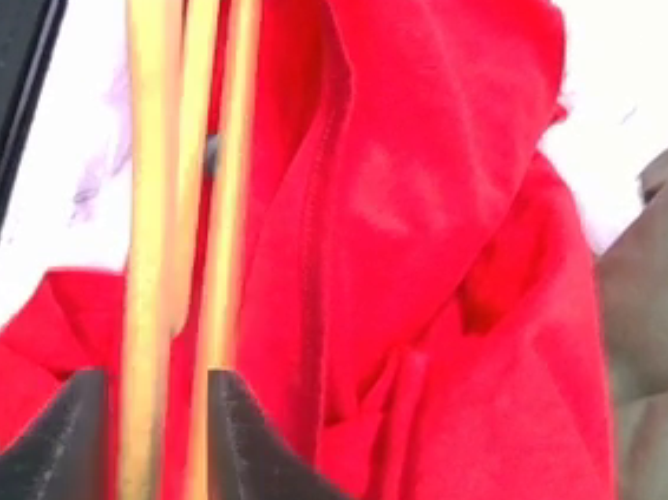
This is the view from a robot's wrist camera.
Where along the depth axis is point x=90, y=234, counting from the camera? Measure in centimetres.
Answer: 37
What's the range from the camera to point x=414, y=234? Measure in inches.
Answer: 11
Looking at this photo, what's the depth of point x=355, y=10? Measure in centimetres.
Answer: 26
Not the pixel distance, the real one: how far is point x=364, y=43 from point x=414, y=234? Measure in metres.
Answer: 0.06
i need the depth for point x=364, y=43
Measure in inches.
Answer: 10
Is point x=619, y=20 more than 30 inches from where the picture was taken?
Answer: no
